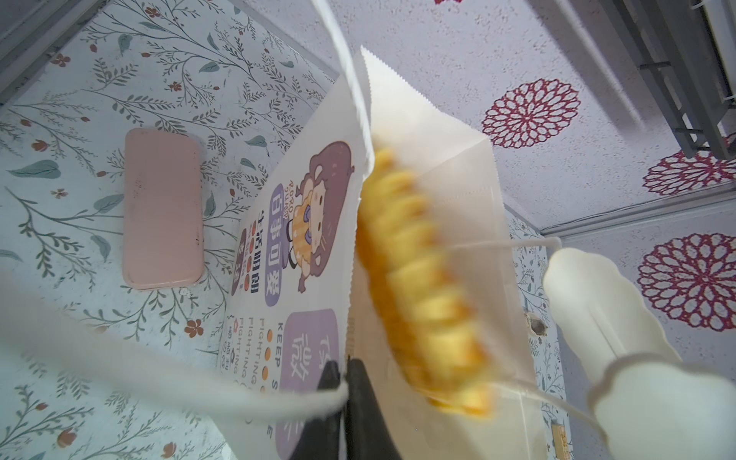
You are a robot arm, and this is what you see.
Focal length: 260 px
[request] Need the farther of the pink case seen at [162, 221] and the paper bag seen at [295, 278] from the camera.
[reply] The pink case.
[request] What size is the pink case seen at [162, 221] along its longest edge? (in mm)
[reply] About 163 millimetres.
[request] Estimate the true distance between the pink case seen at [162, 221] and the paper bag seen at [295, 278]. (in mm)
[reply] About 213 millimetres.
